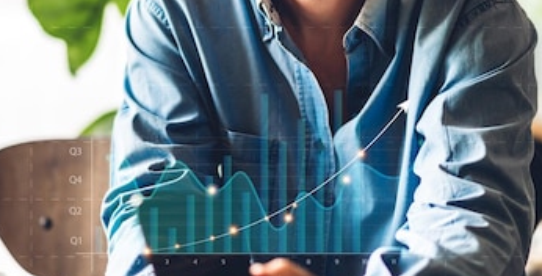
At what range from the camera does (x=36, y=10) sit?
2.11 meters

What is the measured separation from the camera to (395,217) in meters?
1.14

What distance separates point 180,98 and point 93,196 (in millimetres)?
253

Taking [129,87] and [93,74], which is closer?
[129,87]

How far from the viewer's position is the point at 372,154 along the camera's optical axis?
1.13 meters

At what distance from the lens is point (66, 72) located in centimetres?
267

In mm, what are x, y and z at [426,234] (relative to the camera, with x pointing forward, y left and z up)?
(1033, -135, -83)

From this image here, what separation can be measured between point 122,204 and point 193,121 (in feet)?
0.40

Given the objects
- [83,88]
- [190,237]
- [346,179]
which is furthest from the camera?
[83,88]

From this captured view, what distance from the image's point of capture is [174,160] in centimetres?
118

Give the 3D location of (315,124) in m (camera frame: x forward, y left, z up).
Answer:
(1.13, -0.04, 0.01)

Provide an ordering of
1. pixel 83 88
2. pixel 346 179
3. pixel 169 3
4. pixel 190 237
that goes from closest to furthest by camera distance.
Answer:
pixel 190 237
pixel 346 179
pixel 169 3
pixel 83 88

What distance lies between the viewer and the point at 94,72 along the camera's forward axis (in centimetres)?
272

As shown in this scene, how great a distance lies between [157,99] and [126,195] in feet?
0.45

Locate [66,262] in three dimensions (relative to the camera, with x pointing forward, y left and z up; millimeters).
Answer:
(1488, 256, -156)

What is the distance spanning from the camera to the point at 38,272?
1.45m

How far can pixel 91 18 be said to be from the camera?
7.09 feet

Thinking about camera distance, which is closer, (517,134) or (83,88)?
(517,134)

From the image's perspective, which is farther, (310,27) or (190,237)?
(310,27)

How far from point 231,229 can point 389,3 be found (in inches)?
14.6

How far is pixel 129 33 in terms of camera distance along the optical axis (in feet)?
4.45

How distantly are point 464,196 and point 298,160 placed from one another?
16cm

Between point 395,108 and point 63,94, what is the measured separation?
1.72 meters
